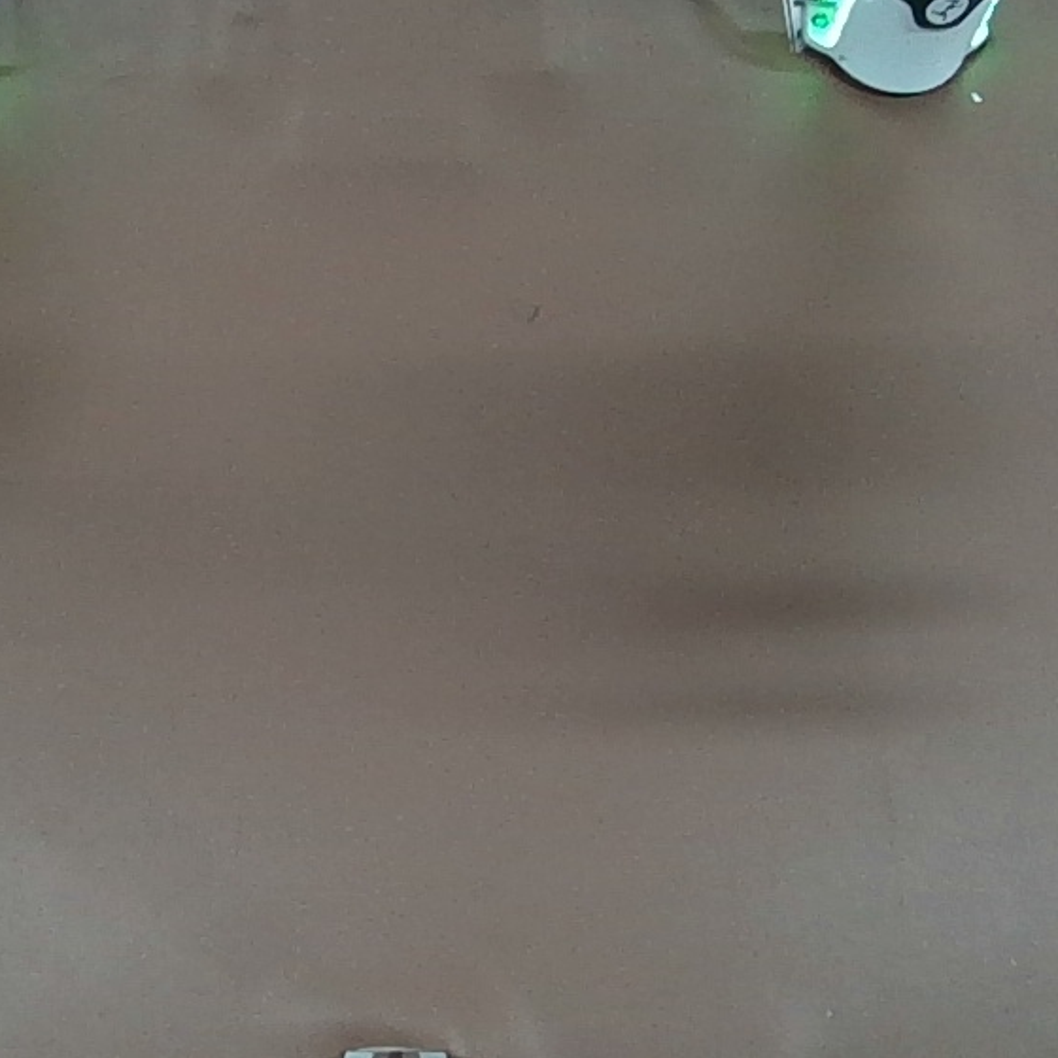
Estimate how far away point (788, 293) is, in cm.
120.0
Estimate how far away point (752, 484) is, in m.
1.130
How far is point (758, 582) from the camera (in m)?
1.095
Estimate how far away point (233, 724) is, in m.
1.067
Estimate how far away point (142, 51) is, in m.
1.315
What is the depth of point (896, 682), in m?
1.062
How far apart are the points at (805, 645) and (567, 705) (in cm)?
21.5
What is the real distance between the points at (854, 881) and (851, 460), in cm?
36.9
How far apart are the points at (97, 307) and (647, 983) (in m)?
0.779
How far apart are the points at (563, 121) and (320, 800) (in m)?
0.717
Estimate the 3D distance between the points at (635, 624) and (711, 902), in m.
0.234
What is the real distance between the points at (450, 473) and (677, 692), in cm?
27.8
